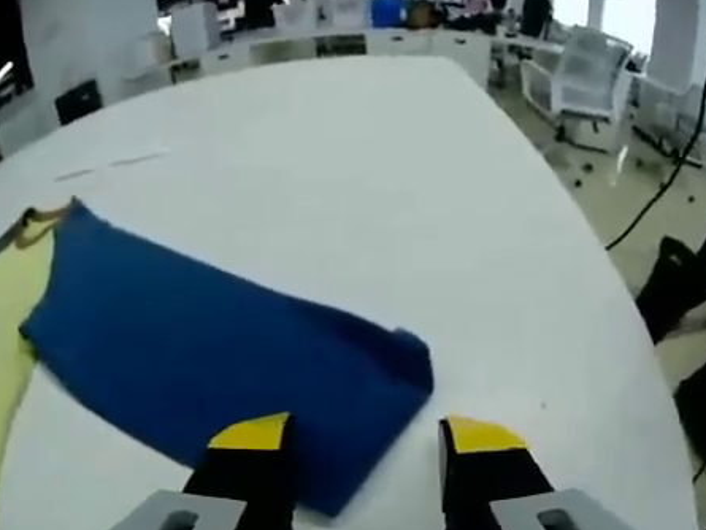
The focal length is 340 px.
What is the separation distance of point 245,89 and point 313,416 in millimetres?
673

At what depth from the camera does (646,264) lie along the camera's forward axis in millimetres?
1196

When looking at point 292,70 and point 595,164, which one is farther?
point 595,164

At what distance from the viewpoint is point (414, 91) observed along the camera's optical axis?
0.488 m

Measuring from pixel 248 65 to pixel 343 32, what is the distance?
0.681 meters

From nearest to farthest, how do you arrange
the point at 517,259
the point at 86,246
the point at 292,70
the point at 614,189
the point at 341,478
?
the point at 341,478 → the point at 517,259 → the point at 86,246 → the point at 292,70 → the point at 614,189

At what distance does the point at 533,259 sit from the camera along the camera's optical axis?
19.2 centimetres

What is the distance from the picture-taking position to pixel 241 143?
367 mm

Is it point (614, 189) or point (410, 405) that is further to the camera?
point (614, 189)

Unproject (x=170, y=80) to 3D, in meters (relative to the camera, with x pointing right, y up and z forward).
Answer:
(-1.806, 1.816, 2.586)

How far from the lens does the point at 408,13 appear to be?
171.1 centimetres

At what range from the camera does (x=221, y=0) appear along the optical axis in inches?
138.28

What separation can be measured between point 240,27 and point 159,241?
4.604 meters

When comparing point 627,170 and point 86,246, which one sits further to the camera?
point 627,170

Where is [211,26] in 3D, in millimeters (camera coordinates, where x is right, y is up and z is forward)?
(-1075, 1786, 1886)

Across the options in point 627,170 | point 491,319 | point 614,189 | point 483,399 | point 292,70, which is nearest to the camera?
point 483,399

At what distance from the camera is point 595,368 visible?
0.131 meters

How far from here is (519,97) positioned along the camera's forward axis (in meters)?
3.015

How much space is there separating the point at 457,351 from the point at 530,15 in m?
4.545

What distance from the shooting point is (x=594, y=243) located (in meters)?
0.199

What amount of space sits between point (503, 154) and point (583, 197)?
1738 mm

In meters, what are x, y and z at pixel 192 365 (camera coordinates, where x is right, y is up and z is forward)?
(-0.082, -0.051, 0.152)

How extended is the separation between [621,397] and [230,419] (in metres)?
0.186
